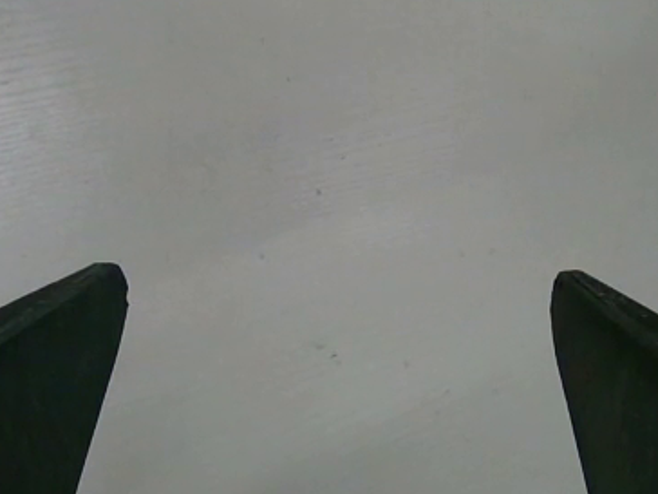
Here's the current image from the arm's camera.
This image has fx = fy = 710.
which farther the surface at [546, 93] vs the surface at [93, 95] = surface at [546, 93]
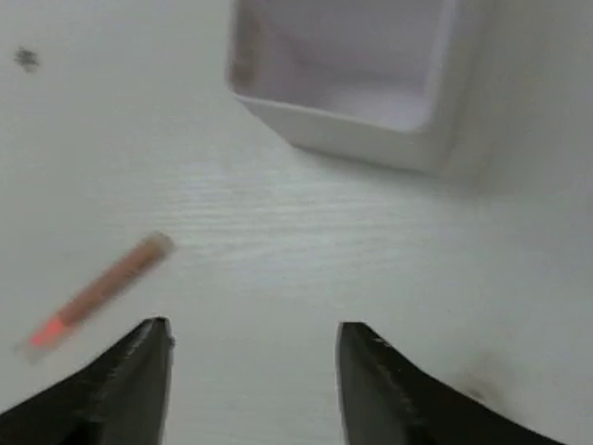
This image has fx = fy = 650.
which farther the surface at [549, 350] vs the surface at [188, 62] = surface at [188, 62]
